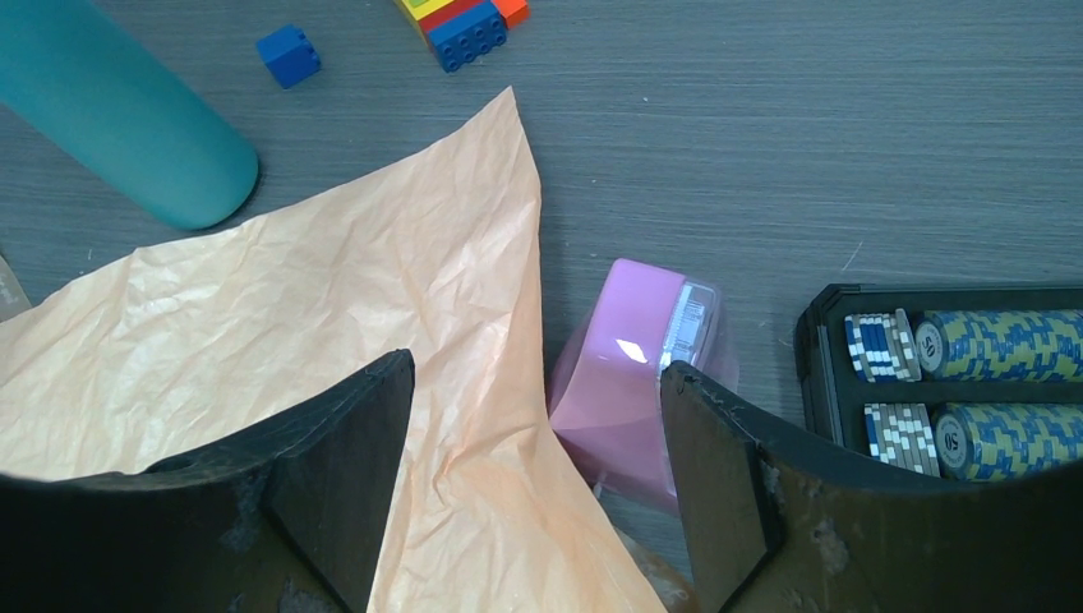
From the camera's viewpoint, the closer of the blue block at pixel (287, 54) and the paper at pixel (181, 344) is the paper.
The real width of the blue block at pixel (287, 54) is roughly 1.7 in.
